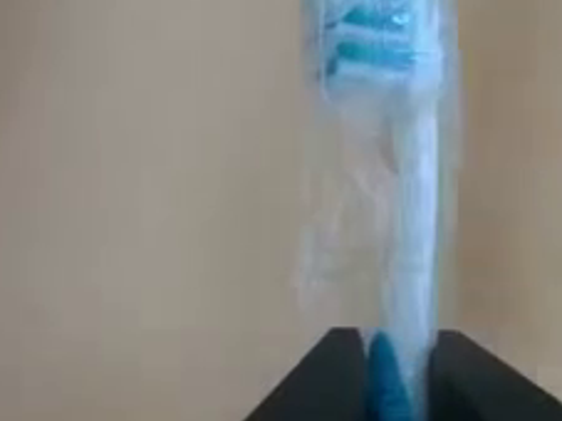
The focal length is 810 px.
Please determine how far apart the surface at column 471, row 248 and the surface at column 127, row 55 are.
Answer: 9 cm
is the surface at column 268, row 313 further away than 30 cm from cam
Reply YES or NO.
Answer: NO
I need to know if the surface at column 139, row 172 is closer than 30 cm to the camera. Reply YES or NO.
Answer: YES
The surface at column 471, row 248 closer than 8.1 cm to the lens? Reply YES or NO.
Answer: NO
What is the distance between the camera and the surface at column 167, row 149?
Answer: 18 cm
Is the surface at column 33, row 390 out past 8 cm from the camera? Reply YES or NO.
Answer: YES
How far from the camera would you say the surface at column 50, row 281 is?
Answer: 17 cm
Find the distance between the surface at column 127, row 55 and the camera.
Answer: 19 cm
